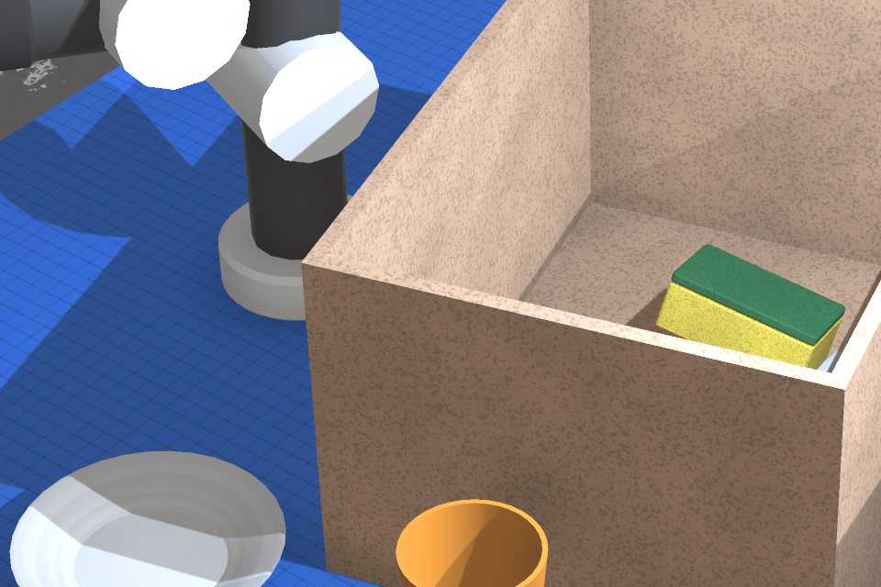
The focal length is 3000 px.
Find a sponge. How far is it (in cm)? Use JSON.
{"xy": [748, 310], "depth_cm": 178.1}
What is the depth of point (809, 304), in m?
1.81
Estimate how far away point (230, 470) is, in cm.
176.6
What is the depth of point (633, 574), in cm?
162.2
